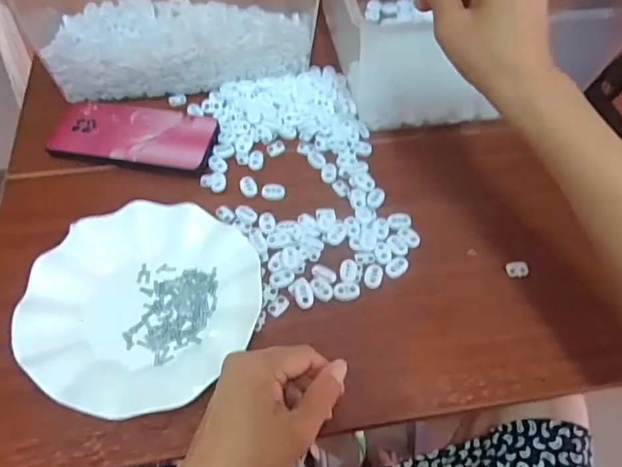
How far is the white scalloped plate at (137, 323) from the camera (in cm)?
42.0
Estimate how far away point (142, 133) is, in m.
0.526
